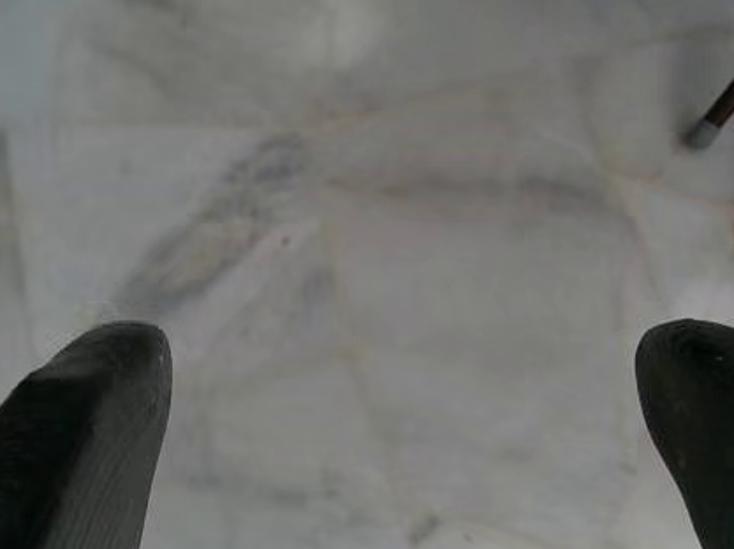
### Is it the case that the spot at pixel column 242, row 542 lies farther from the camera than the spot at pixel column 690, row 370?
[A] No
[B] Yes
[B] Yes

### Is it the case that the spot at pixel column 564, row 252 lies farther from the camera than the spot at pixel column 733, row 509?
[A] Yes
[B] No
[A] Yes

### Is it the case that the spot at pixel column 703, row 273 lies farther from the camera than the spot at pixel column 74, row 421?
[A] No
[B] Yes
[B] Yes

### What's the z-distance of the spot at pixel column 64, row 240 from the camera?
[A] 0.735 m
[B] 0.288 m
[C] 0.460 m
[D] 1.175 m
[A] 0.735 m

